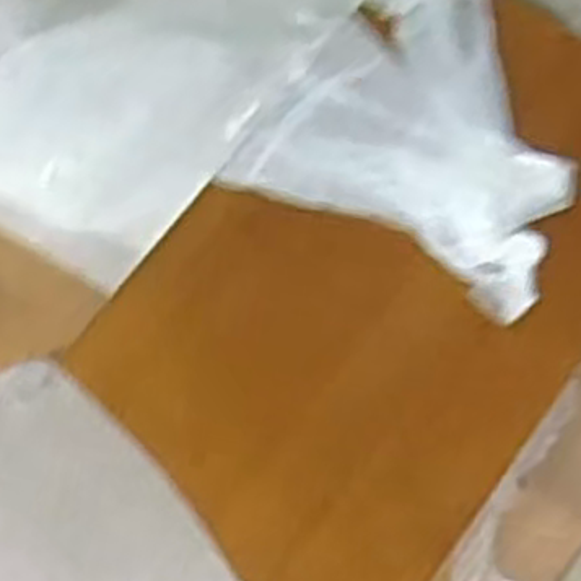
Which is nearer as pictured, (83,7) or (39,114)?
(39,114)

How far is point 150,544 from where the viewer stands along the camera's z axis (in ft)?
3.380

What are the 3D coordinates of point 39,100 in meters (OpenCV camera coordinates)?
(-0.252, -0.192, 1.178)

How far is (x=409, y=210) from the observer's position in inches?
43.94

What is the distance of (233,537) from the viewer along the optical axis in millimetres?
1020

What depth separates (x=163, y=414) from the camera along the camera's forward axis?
1025 millimetres

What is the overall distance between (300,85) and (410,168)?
147mm

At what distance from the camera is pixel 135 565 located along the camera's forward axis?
102.7 centimetres

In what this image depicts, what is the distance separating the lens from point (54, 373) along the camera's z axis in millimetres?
1097

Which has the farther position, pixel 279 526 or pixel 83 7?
pixel 83 7

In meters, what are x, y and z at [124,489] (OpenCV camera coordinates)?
(-0.147, 0.176, 1.047)

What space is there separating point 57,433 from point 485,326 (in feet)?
1.323

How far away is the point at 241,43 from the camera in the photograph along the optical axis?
3.905ft

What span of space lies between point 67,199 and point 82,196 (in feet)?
0.051

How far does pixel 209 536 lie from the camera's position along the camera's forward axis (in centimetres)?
102.0

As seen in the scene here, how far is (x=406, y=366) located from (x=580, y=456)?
19.7cm

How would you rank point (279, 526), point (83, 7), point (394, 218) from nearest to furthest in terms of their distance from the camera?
point (279, 526), point (394, 218), point (83, 7)

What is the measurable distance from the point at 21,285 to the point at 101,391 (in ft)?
0.718

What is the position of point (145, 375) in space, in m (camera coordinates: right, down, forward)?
(-0.127, 0.074, 1.031)

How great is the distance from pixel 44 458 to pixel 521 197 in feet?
1.664

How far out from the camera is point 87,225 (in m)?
1.228

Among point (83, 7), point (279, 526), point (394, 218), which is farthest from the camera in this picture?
point (83, 7)

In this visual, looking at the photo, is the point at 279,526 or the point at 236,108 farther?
the point at 236,108
